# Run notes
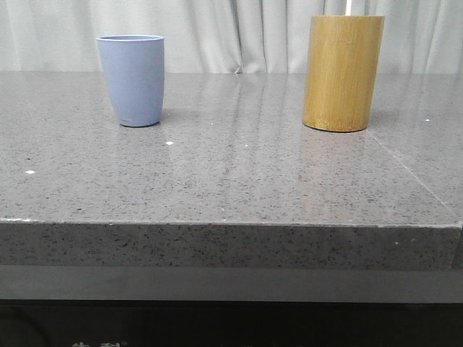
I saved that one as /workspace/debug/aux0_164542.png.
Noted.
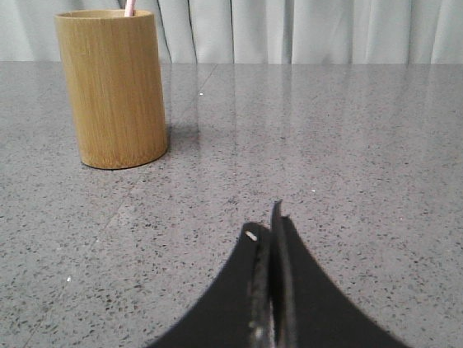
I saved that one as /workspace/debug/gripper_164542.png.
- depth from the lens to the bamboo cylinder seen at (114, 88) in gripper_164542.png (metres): 0.336
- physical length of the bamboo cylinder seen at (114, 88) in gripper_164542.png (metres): 0.149
